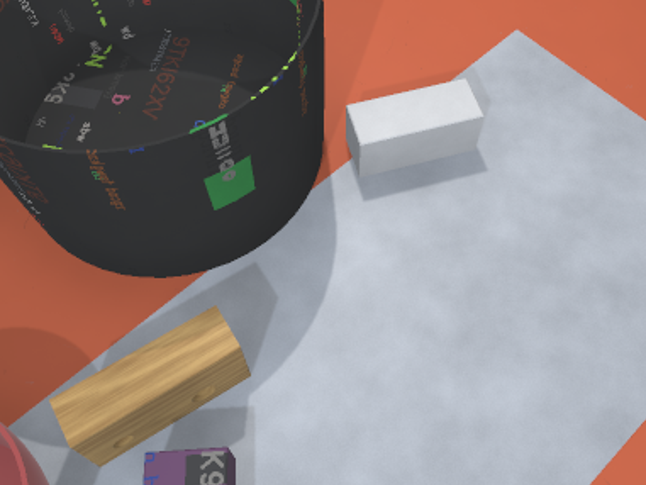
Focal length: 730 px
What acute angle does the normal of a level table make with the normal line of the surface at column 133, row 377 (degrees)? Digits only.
0
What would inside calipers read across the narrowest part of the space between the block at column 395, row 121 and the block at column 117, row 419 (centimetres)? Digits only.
14
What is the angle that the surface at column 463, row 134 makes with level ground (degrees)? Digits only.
90
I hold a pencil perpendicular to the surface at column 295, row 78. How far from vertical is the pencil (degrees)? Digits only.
90
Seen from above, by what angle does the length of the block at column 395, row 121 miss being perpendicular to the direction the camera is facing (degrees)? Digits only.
15
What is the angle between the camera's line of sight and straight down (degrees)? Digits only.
27
